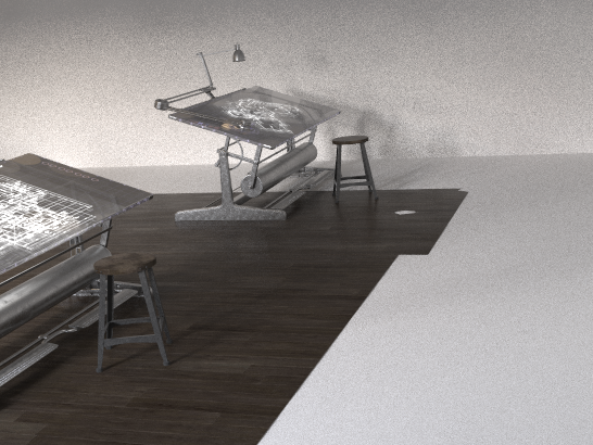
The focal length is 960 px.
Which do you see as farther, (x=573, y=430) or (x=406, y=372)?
(x=406, y=372)

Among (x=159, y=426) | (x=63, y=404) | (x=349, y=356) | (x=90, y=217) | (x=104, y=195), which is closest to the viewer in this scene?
(x=159, y=426)

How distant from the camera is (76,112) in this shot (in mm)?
11097

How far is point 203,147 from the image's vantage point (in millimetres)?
10706

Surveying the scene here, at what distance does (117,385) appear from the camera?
464 cm

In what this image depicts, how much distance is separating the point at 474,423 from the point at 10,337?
9.20 feet

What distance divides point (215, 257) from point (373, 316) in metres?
1.79

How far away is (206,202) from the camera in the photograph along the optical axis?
28.5 ft

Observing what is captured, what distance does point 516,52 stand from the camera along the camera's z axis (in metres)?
9.43

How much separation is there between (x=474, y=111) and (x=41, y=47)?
5.01m

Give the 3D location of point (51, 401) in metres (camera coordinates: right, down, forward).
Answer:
(-1.15, 0.84, 4.52)

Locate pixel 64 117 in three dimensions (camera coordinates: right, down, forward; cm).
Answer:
(-272, -123, 1116)

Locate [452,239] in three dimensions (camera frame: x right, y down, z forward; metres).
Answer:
(1.09, 0.12, 6.75)

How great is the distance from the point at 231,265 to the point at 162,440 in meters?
2.61

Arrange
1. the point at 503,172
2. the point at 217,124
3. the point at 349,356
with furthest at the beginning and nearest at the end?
the point at 503,172
the point at 217,124
the point at 349,356

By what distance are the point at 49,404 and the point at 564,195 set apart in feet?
15.6

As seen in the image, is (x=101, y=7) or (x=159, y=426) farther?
(x=101, y=7)

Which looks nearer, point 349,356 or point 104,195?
point 349,356

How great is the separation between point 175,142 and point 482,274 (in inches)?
222

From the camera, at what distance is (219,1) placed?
10227 millimetres

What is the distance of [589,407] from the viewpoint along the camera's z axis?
401 centimetres

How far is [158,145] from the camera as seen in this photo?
428 inches

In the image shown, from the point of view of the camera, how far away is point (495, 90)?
9.58 m
